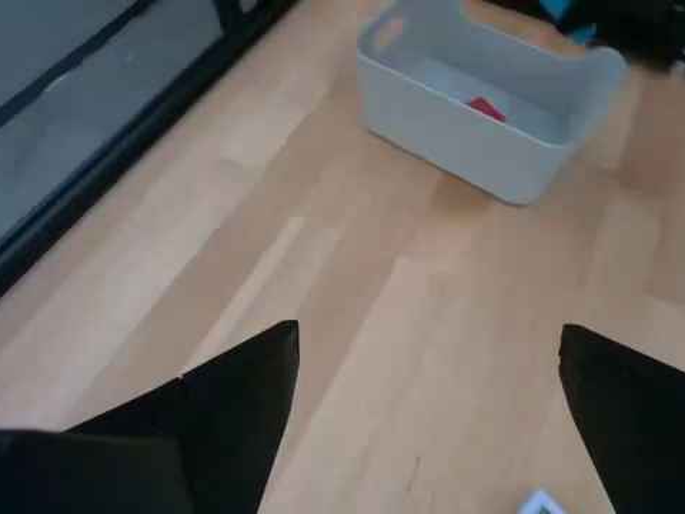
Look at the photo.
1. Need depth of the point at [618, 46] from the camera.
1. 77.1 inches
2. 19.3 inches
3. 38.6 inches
2
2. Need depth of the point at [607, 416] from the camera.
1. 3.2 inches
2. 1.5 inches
1
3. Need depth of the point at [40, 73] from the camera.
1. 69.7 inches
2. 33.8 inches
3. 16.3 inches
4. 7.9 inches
1
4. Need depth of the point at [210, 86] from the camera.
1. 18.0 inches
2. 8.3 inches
1
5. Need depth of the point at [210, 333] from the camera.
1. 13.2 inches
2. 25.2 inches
1
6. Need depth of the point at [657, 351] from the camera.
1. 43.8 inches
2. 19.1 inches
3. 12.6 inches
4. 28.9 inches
3
